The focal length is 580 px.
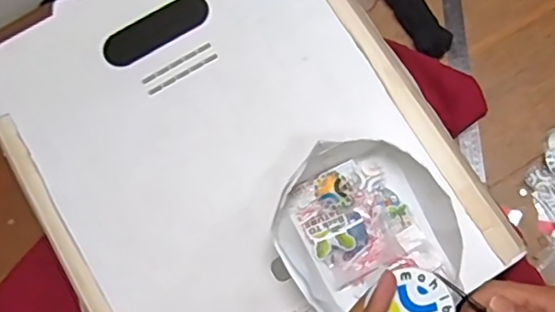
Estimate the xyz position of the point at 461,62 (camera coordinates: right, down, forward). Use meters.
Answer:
(0.257, -0.131, 0.782)

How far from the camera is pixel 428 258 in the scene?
0.545 meters

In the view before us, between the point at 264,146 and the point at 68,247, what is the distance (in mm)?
220

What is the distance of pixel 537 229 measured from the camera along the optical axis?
2.266 ft

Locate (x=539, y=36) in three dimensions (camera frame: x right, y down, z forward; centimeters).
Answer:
(36.3, -16.9, 76.0)

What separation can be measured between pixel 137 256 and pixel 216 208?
0.090 metres

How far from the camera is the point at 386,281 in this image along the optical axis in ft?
1.161

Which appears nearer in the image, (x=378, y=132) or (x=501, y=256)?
(x=501, y=256)

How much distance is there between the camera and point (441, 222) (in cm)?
55.6

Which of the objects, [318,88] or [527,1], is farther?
[527,1]

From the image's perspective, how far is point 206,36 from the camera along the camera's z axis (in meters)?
0.680

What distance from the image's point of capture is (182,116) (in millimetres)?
659

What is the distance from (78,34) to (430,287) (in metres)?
0.512

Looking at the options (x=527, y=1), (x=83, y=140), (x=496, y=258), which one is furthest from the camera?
(x=527, y=1)

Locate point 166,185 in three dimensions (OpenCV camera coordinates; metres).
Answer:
(-0.108, 0.033, 0.637)

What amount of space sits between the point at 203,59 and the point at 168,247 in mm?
207

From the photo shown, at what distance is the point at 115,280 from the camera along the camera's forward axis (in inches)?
24.32

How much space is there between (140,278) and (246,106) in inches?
8.10

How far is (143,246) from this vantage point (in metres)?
0.623

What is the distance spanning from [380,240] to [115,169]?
0.942 ft

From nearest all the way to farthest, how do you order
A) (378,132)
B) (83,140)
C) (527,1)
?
(378,132) → (83,140) → (527,1)

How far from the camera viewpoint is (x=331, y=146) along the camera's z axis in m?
0.557

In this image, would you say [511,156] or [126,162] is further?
[511,156]
